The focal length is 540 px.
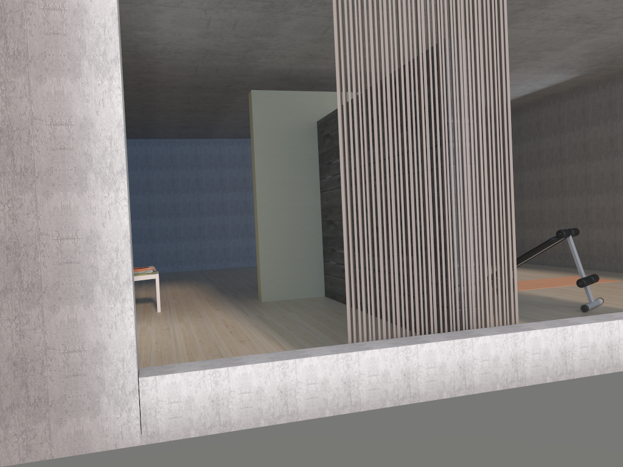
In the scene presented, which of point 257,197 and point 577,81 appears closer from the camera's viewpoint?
point 257,197

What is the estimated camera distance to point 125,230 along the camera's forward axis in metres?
2.44

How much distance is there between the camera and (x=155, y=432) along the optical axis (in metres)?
2.49

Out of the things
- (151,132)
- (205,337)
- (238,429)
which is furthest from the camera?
(151,132)

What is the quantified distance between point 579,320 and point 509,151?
1107 mm

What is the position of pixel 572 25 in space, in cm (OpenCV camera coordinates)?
(261, -208, 540)

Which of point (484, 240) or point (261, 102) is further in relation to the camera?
point (261, 102)

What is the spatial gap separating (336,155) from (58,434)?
4.24 m

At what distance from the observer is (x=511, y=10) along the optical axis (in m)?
4.91

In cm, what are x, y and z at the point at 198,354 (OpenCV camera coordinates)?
(-83, 89, 395)

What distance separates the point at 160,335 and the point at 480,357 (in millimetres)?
2859

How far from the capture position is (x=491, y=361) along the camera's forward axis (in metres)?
2.99

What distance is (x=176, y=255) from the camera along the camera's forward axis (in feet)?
36.9

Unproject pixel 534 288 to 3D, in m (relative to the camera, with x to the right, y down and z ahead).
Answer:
(2.67, 0.66, 6.46)

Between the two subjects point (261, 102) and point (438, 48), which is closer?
point (438, 48)

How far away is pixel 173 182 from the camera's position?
11223mm

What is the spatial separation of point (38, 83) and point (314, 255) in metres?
4.53

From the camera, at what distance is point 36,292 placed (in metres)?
2.34

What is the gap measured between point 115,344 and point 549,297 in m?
4.81

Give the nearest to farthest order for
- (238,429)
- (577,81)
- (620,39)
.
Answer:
(238,429), (620,39), (577,81)

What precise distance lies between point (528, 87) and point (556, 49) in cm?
188

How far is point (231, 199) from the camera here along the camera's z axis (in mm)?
11561

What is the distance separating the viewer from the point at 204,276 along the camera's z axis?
998 centimetres
